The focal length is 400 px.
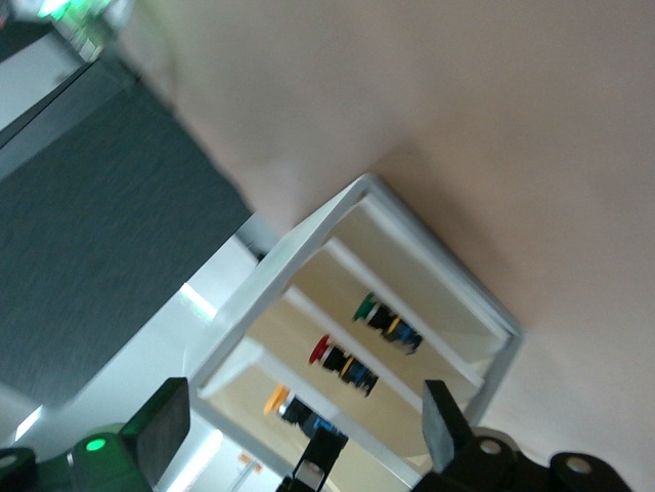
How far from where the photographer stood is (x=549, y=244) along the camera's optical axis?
33.8 cm

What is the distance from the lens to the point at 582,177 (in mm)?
268

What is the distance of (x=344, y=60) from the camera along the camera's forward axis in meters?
0.332

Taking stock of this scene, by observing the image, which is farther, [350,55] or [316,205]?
[316,205]

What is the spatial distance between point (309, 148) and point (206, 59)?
168 millimetres

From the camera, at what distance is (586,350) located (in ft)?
1.373

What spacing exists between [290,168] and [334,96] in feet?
0.646

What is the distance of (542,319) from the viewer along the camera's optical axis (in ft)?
1.412

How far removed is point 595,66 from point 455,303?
308 millimetres

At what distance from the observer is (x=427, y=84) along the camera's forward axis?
29.5 centimetres

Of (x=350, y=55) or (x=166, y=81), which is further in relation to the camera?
(x=166, y=81)

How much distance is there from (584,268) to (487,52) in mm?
198

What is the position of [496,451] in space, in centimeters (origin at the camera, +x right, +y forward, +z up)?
(4.3, 10.2, -5.2)

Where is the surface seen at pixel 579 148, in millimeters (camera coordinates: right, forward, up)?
(160, 253, 66)

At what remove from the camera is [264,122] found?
506mm

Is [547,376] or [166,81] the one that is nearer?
[547,376]

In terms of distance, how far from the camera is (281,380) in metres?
0.284

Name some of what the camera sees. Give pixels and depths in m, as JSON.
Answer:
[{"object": "green-capped button", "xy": [366, 308], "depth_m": 0.444}, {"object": "red-capped button", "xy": [321, 350], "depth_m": 0.446}]
